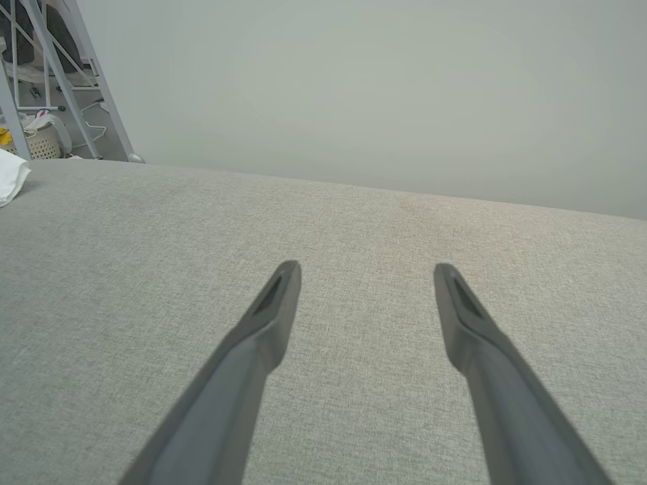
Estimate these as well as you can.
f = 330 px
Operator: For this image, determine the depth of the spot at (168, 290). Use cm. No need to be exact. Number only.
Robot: 27
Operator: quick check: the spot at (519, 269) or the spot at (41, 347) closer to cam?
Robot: spot at (41, 347)
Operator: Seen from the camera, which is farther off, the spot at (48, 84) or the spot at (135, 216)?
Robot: spot at (48, 84)
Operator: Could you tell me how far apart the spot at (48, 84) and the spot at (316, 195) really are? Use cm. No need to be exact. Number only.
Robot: 209
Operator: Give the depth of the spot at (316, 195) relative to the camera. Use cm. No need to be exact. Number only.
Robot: 39
